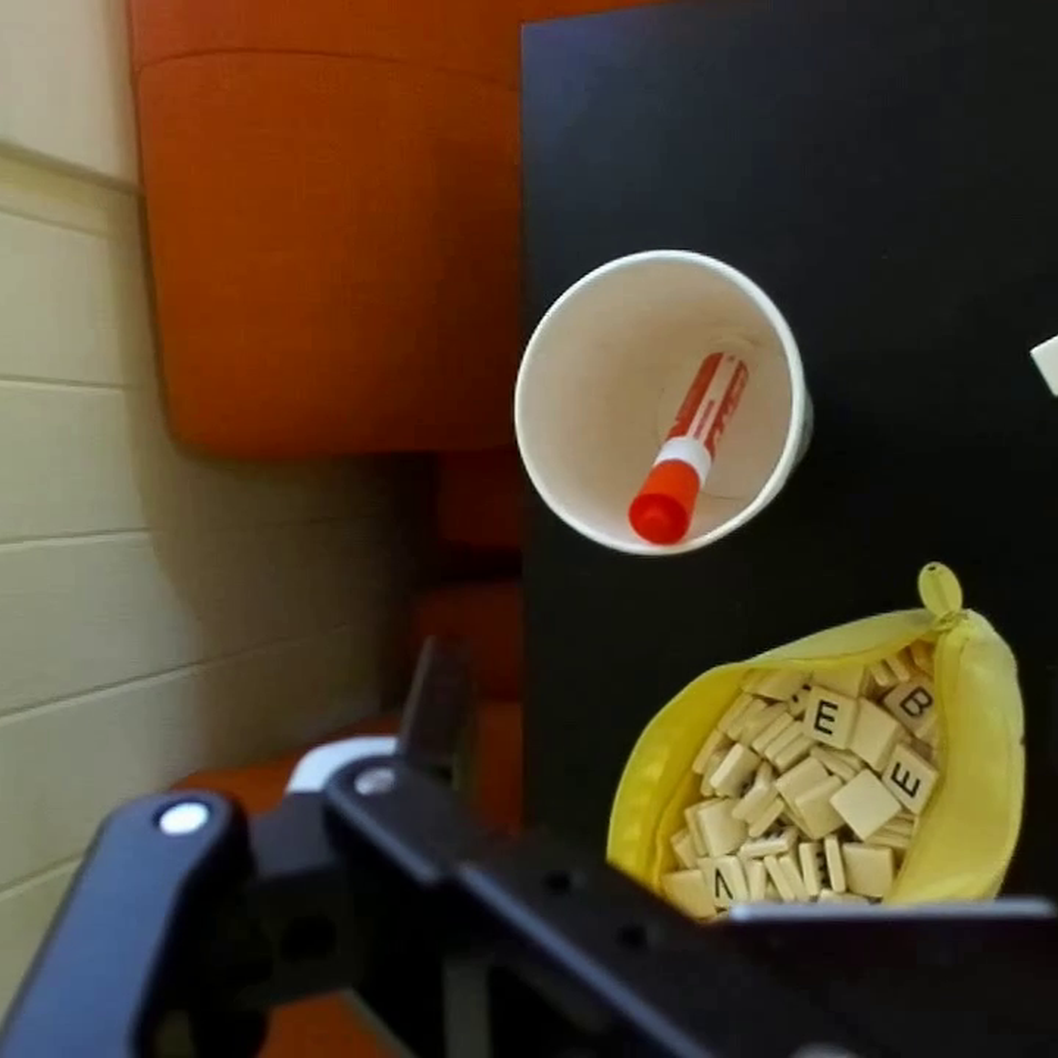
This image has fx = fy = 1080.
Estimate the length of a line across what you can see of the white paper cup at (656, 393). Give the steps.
Physical size ≈ 8.9 cm
Endpoints: (623, 258), (696, 549)
Size in the image = √((696 - 623)² + (549 - 258)²) = 300 px
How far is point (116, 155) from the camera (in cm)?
58.0
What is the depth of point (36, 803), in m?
0.543
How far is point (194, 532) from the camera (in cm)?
65.9
